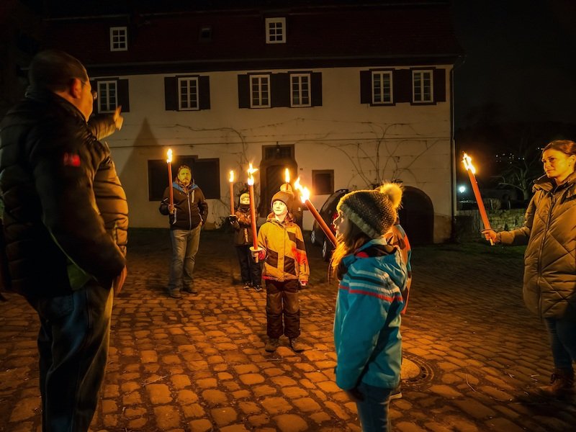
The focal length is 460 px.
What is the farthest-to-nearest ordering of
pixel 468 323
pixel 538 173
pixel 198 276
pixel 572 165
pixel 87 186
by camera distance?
pixel 538 173 → pixel 198 276 → pixel 468 323 → pixel 572 165 → pixel 87 186

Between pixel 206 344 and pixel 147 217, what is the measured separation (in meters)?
17.2

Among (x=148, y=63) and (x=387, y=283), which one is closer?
(x=387, y=283)

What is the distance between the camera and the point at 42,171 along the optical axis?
2084 mm

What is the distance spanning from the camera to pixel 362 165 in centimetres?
2078

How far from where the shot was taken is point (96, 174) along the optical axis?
240cm

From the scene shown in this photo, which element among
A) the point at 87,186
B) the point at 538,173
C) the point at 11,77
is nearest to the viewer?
the point at 87,186

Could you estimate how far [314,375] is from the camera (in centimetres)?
438

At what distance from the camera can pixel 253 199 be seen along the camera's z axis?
455 cm

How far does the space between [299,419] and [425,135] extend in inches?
736

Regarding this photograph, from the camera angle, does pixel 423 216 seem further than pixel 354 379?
Yes

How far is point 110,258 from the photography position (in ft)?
7.18

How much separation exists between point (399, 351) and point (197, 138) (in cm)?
1967

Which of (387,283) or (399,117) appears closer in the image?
(387,283)

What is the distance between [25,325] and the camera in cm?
585

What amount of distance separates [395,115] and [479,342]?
16241mm

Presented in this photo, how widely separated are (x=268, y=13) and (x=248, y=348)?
1933cm

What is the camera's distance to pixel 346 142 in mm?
20719

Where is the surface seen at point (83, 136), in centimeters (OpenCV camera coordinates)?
(-101, -39, 225)

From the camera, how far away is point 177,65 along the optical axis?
20781mm

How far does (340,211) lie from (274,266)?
255cm

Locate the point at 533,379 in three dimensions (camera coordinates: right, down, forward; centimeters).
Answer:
(236, 157, 439)

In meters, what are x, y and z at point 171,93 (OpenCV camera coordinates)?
(-5.38, -5.61, 21.03)
